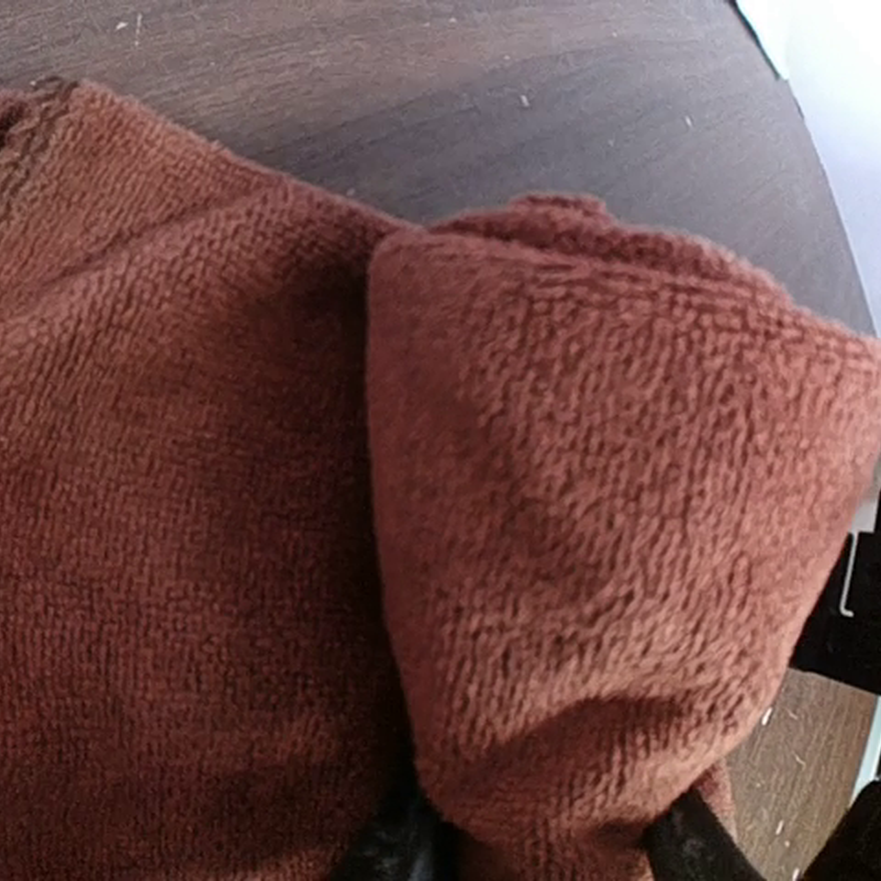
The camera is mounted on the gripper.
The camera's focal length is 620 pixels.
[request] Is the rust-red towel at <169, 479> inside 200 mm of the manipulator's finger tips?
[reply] Yes
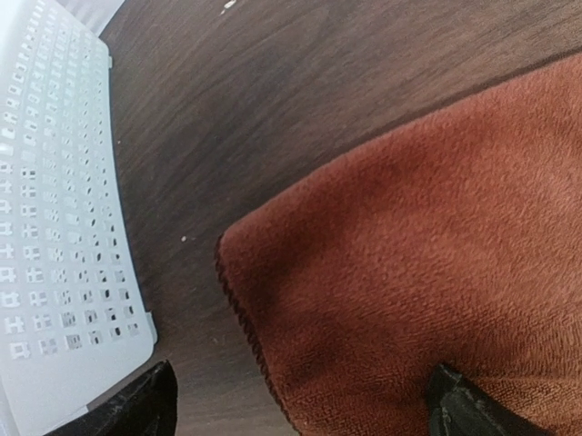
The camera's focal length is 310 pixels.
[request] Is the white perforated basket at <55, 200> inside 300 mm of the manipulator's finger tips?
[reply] Yes
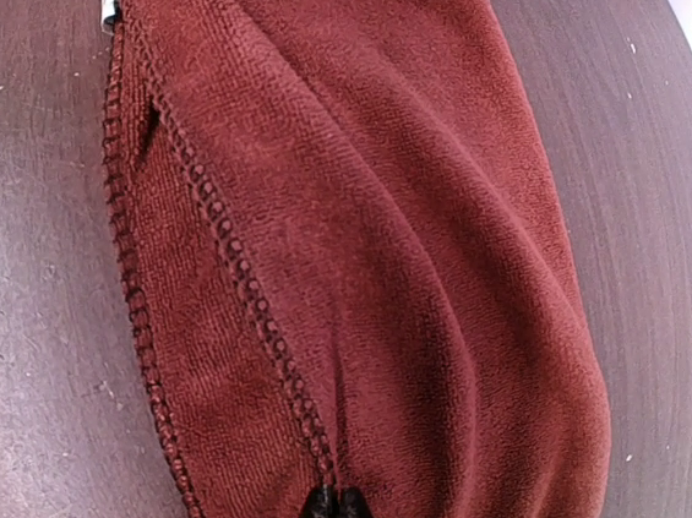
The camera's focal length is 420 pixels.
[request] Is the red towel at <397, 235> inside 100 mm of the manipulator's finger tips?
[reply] Yes
